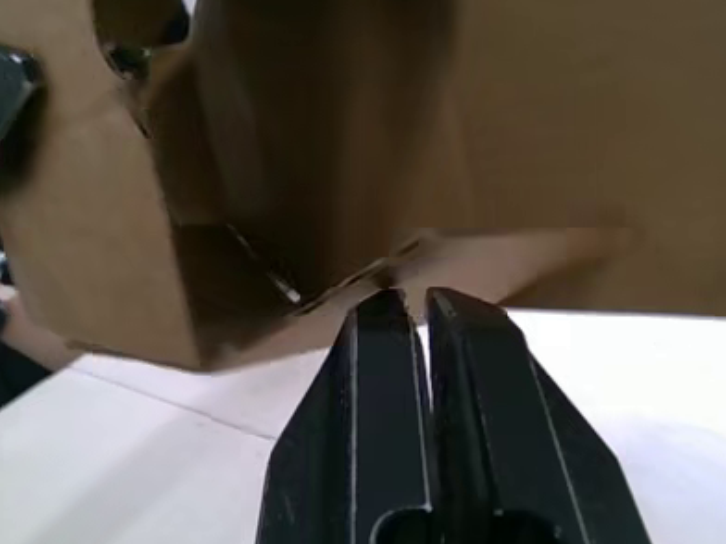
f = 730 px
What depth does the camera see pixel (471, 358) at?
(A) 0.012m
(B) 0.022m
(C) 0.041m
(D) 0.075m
(D)
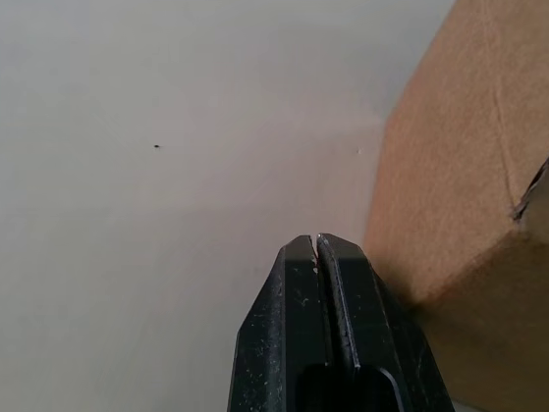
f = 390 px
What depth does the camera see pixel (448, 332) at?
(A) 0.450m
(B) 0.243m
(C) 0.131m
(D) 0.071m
(D)
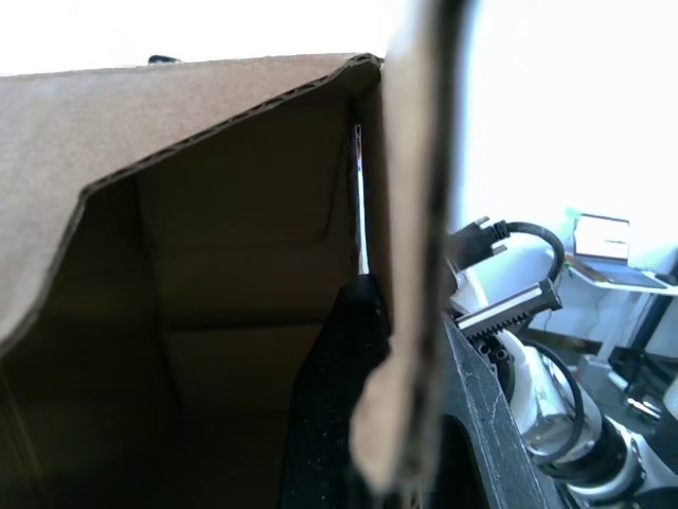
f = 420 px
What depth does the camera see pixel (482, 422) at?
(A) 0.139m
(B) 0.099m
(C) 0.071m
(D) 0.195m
(C)
